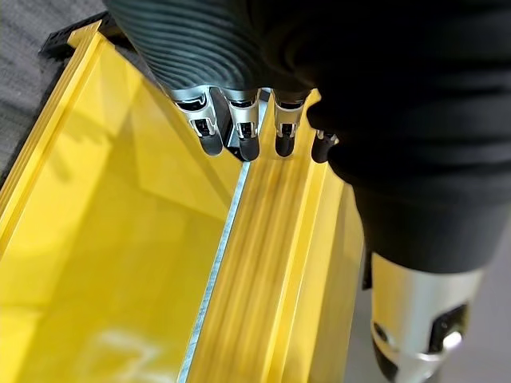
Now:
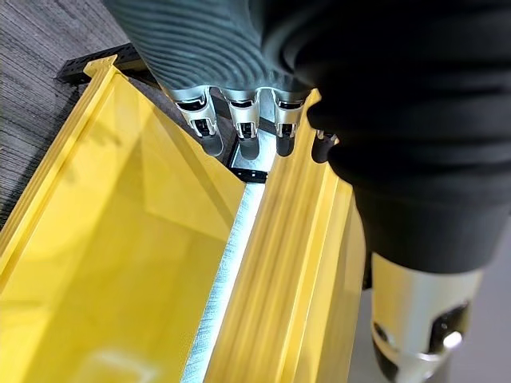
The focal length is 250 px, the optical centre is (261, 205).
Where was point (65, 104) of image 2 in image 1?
[51, 81]
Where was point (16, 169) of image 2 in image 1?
[5, 149]
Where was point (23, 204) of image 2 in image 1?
[11, 182]
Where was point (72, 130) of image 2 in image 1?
[57, 103]
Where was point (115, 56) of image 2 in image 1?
[99, 21]
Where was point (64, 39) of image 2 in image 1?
[46, 10]
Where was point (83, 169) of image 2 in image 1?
[71, 144]
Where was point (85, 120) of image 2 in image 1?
[69, 92]
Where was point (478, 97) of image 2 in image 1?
on the gripper
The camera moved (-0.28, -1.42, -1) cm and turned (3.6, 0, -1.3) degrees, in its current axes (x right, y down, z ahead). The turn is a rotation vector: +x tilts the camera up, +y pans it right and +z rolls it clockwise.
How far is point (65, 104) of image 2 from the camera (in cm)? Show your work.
Match in image 1: (51, 81)
Lens distortion: small
Corrected for the turn = (51, 81) rotated by (-3.6, 0, 1.3) degrees = (60, 95)
Disparity in y = 95 - 104 = -9 px, too small to triangulate
Depth by eye ≈ 47.7 cm
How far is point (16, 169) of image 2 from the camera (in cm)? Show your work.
Match in image 1: (5, 149)
Lens distortion: small
Corrected for the turn = (5, 149) rotated by (-3.6, 0, 1.3) degrees = (9, 160)
Disparity in y = 160 - 169 = -9 px, too small to triangulate
Depth by eye ≈ 42.7 cm
